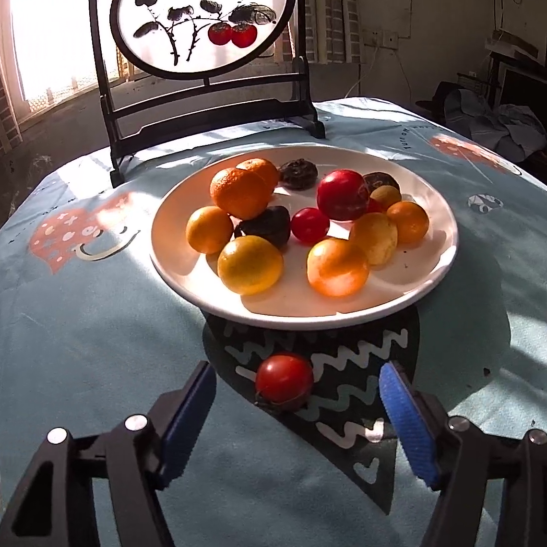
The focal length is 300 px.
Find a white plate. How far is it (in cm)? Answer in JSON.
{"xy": [290, 305], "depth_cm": 19.0}
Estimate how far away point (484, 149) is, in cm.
43.1
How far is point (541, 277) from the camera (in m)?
0.208
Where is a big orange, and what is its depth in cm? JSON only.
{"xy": [239, 192], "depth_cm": 19.8}
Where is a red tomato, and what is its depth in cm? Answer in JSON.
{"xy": [285, 376], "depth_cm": 13.9}
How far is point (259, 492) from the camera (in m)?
0.118
